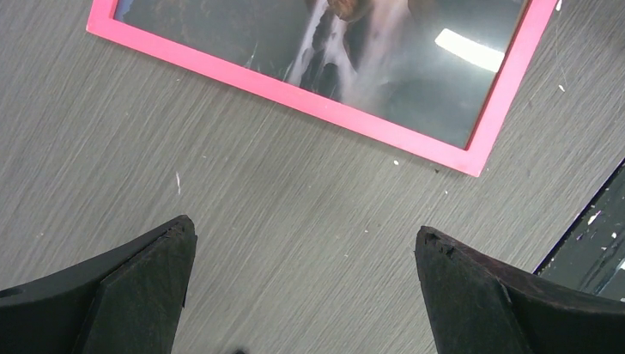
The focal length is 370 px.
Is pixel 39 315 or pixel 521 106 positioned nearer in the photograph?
pixel 39 315

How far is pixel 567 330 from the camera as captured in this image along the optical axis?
6.0cm

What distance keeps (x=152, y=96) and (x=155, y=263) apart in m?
0.347

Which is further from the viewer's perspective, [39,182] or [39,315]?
[39,182]

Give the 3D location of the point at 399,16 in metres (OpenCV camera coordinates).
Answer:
(0.091, -0.166, 0.387)

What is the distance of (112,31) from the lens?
0.406m

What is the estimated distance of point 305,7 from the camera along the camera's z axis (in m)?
0.394

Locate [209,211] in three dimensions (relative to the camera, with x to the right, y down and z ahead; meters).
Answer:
(-0.116, 0.039, 0.414)

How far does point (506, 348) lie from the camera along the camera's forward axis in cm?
7.8

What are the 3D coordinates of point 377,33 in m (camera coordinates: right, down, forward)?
(0.068, -0.150, 0.390)

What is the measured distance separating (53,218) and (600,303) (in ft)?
1.650

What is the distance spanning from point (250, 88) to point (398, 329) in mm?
310

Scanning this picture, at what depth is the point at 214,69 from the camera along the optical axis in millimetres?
401

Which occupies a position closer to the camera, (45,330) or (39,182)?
(45,330)

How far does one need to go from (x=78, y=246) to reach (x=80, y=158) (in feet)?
0.333

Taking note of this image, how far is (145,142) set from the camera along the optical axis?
0.414 meters

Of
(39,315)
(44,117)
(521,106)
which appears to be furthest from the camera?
(44,117)

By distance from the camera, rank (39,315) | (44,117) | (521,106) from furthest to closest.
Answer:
(44,117), (521,106), (39,315)

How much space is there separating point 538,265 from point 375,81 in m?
0.266

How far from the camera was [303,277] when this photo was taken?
41.2 cm

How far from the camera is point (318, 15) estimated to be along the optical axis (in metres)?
0.393

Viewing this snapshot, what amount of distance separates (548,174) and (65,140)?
1.746 ft

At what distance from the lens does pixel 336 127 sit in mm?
400
